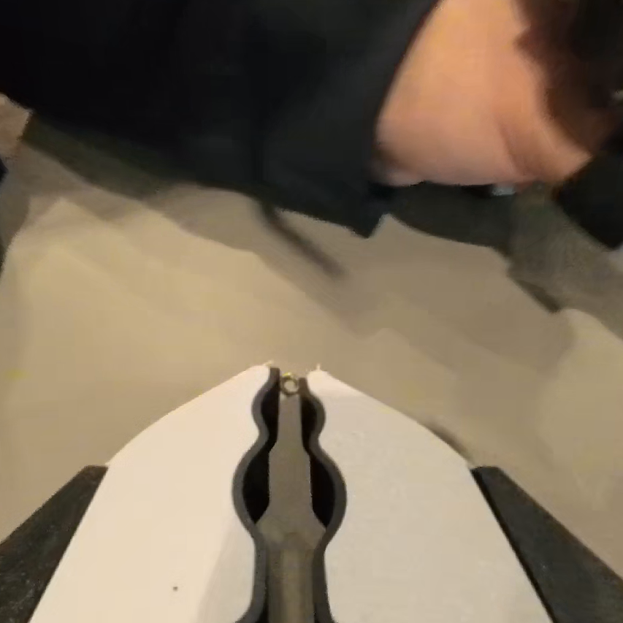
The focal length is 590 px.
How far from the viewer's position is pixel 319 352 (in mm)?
199

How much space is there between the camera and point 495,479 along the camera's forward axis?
0.090m

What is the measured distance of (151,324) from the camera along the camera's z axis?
0.652 ft

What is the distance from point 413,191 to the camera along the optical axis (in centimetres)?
24.2

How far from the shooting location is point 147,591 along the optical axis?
0.067 metres

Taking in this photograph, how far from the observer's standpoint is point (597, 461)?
18.7cm

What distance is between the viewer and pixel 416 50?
187 millimetres
